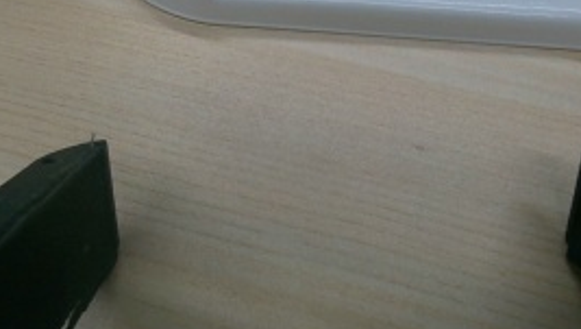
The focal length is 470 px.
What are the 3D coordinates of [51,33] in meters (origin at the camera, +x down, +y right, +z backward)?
(-0.034, -0.062, -0.120)

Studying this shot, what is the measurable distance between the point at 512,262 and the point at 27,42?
0.413ft

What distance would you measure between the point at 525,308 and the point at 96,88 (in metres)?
0.106

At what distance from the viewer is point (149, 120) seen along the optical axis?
4.35 inches

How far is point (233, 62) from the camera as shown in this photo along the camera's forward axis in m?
0.116

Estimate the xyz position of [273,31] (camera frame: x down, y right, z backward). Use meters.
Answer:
(-0.034, -0.004, -0.120)

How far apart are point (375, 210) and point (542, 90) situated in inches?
2.05

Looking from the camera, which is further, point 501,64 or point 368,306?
point 501,64

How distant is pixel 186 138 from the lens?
0.356 ft

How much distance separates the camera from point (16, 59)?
118 millimetres

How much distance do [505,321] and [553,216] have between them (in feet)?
0.082

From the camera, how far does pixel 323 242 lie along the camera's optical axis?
0.099 metres

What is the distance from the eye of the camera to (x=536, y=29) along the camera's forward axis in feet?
0.366

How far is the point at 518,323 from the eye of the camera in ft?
0.303

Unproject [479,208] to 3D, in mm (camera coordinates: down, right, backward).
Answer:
(9, 41, -101)

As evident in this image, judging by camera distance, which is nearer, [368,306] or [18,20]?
[368,306]

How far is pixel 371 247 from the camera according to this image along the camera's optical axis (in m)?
0.099

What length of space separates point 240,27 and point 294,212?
0.168 ft

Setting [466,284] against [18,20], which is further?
[18,20]

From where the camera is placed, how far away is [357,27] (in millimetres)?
116

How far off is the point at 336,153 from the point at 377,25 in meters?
0.035
